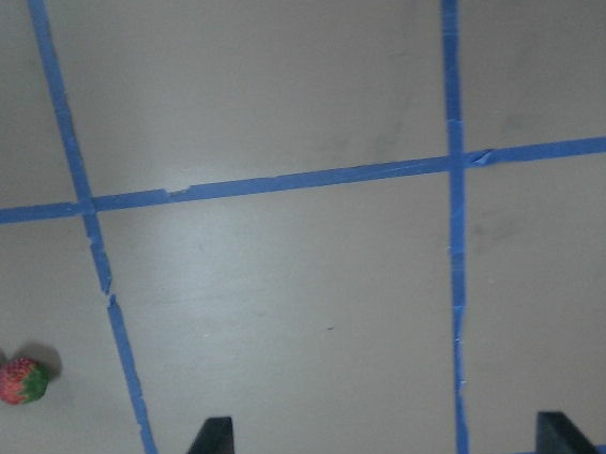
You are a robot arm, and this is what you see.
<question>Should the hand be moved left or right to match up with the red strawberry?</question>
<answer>left</answer>
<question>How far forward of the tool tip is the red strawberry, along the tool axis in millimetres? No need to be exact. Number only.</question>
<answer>175</answer>
